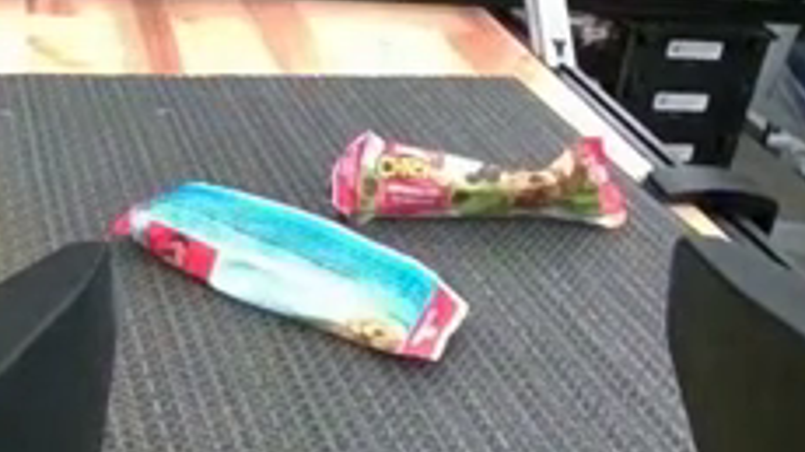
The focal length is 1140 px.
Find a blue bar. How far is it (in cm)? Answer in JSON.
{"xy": [292, 264], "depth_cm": 42.4}
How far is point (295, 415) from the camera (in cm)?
37.4
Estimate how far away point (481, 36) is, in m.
0.753
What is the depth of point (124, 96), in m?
0.587
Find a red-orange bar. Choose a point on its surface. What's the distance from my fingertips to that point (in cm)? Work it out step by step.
Where the fingertips would meet: at (402, 298), depth ≈ 11.0 cm
Red-orange bar: at (474, 187), depth ≈ 49.8 cm
Forward = object depth − fingertip depth = 49.8 − 11.0 = 38.8 cm
Right of the fingertips ≈ 6.7 cm
Down from the fingertips ≈ 1.9 cm
Straight-line distance = √(forward² + right² + down²) = √(38.8² + 6.7² + 1.9²) = 39.4 cm
